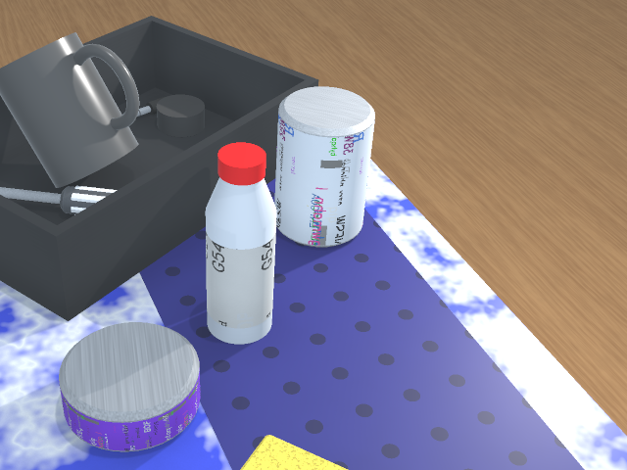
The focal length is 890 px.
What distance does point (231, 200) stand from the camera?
0.556 metres

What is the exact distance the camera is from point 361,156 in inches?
26.47

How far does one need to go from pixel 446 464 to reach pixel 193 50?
1.579 ft

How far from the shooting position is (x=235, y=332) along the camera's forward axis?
0.613 metres

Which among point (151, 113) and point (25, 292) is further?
point (151, 113)

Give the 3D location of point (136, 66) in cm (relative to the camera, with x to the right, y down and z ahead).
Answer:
(-17.2, -16.5, 87.0)

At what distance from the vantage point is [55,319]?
63.0 cm

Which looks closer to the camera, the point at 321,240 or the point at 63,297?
the point at 63,297

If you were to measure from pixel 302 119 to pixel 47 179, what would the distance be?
0.805 ft

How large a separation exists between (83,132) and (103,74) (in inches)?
6.07

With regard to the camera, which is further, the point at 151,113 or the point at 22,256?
the point at 151,113

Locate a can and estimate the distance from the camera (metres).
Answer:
(322, 164), 0.662 metres

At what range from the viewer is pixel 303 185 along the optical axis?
678mm

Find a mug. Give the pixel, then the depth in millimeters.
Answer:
(70, 107), 695 millimeters

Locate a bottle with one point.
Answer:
(240, 247)

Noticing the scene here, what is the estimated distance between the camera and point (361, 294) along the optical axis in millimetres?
671

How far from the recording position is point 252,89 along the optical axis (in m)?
0.827

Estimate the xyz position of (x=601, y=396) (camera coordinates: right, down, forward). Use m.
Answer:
(0.534, 0.299, 1.627)

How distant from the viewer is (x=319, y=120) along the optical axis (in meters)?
0.657

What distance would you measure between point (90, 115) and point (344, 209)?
21.3 cm
